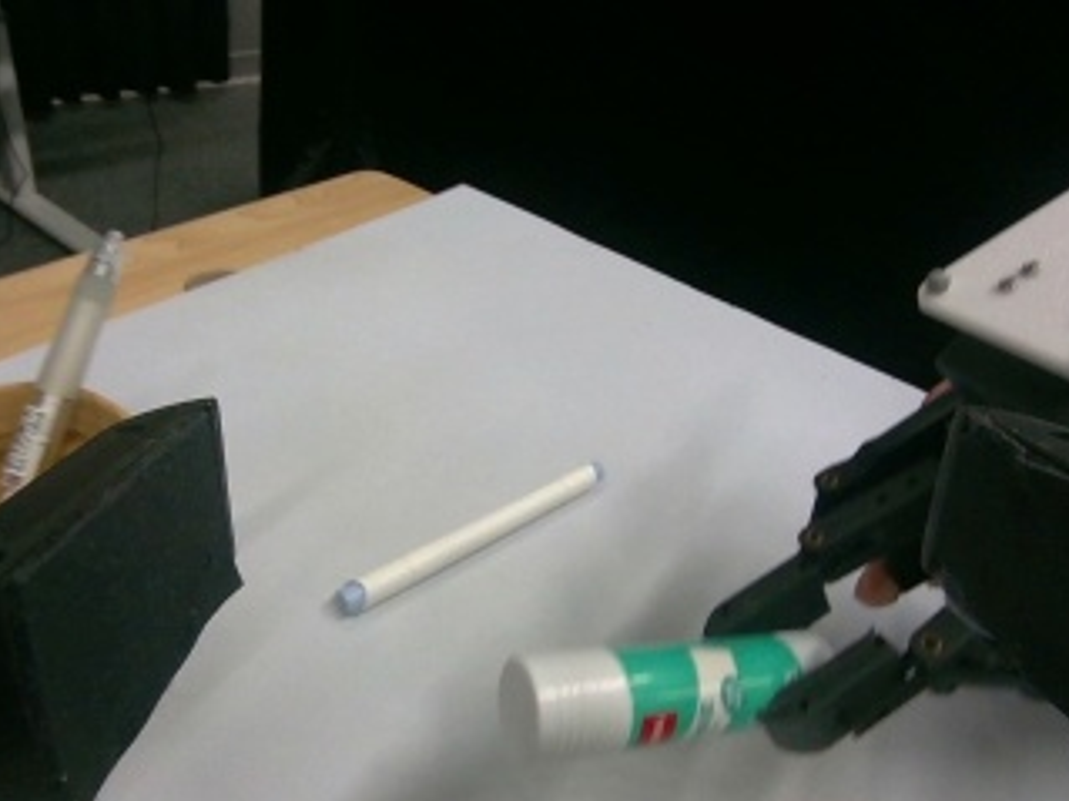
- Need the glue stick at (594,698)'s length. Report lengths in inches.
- 3 inches.
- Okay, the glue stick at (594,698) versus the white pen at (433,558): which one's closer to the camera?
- The glue stick.
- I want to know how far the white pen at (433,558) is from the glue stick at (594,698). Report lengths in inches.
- 5 inches.
